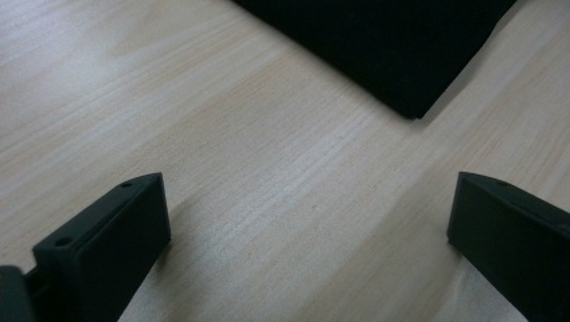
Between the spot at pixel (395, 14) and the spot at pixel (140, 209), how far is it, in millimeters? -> The distance of the spot at pixel (140, 209) from the spot at pixel (395, 14) is about 152 mm.
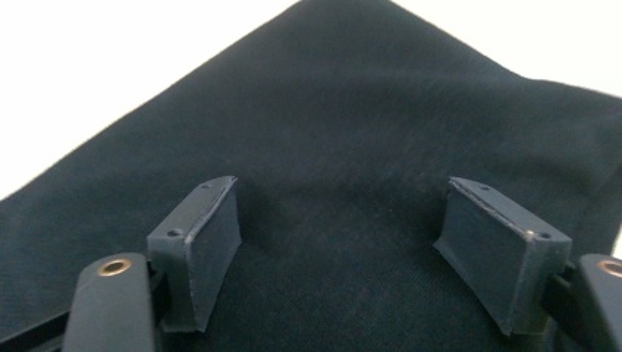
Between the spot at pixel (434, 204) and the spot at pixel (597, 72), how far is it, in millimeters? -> The distance of the spot at pixel (597, 72) from the spot at pixel (434, 204) is about 125 mm.
